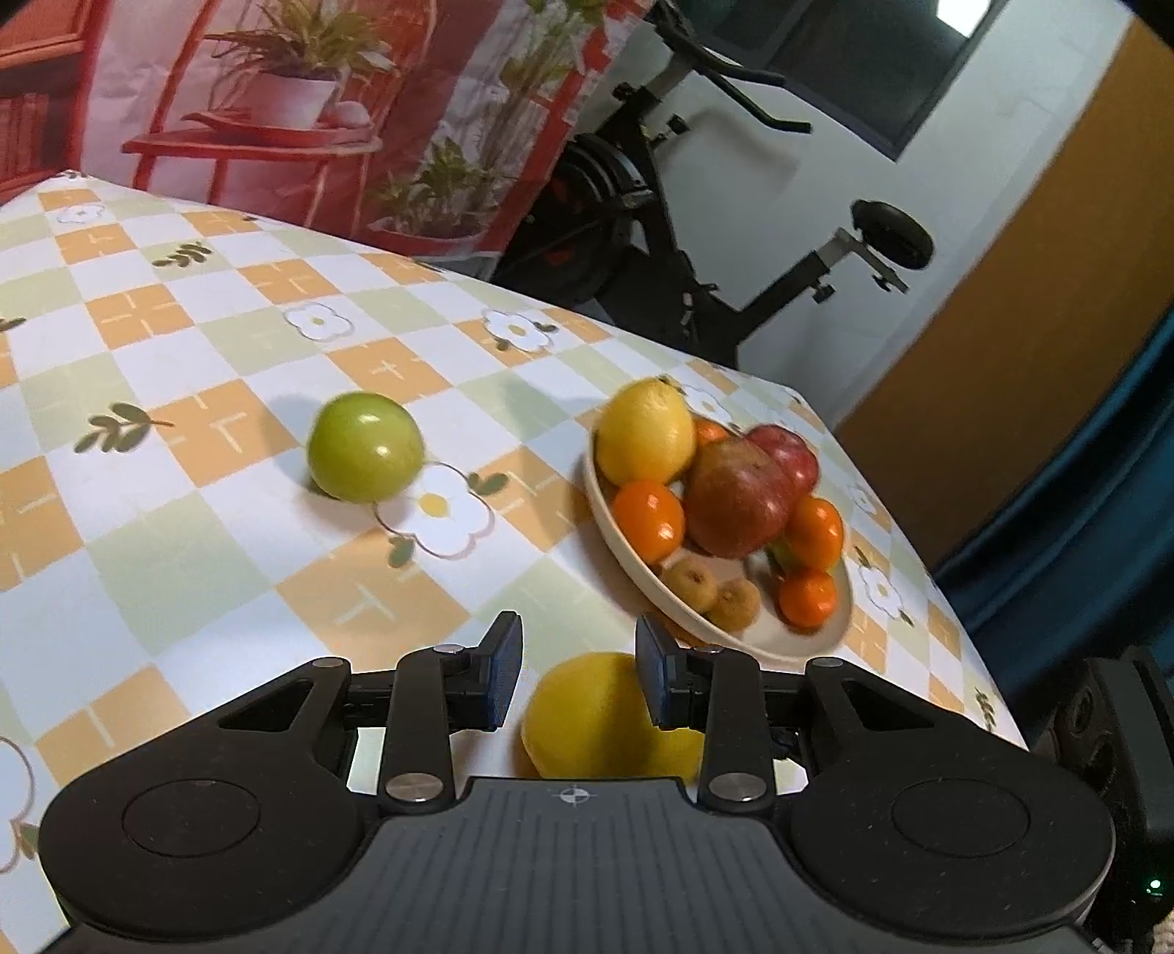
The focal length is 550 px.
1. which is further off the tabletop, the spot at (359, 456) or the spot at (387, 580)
spot at (359, 456)
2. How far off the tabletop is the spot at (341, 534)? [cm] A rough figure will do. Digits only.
0
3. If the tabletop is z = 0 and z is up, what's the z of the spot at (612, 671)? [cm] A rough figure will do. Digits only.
6
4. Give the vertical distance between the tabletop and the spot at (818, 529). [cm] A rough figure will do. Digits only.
6
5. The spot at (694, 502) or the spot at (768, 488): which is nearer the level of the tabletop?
spot at (694, 502)
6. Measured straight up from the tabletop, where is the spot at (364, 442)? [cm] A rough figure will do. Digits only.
4
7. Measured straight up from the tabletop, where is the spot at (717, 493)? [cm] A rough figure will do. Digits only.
5
